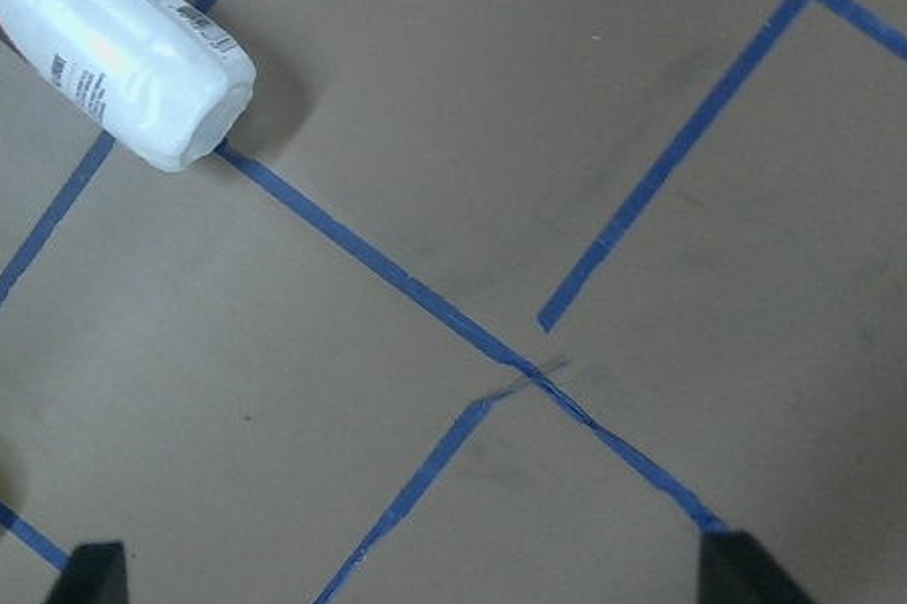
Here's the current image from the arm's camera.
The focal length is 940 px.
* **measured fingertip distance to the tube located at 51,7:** 0.344 meters.
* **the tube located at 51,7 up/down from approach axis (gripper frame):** 0.127 meters up.
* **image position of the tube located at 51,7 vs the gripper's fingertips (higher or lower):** Higher.
